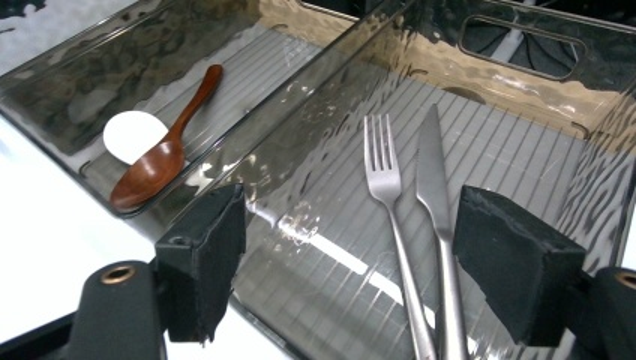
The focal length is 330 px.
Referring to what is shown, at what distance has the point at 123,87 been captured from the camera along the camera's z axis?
0.28m

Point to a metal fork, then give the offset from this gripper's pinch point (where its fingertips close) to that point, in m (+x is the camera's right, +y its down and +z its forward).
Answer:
(386, 188), offset (0.039, -0.001, 0.117)

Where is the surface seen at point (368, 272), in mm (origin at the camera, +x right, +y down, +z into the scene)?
(31, 56, 199)

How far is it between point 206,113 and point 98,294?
0.26 meters

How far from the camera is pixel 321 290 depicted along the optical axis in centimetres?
19.5

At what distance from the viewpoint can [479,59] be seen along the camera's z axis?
26.1cm

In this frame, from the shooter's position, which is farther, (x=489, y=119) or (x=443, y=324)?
(x=489, y=119)

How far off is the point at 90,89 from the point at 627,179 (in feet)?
1.13

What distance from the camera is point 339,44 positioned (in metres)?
0.21

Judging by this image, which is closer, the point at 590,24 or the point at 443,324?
the point at 443,324

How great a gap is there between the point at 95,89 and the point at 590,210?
1.127ft

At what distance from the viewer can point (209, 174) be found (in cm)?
16.6

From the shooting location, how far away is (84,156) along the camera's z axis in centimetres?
27.3

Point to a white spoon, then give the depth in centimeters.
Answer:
[131,135], 25.5 centimeters

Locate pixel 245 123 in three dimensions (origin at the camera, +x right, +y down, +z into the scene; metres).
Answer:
(-0.039, -0.030, 0.174)

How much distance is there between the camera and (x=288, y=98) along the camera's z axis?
19.0 centimetres

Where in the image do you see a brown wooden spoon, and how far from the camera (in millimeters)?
[161, 153], 229 millimeters

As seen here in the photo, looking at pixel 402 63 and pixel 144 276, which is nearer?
pixel 144 276

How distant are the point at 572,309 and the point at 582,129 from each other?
0.24 m

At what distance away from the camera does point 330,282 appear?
0.20 meters
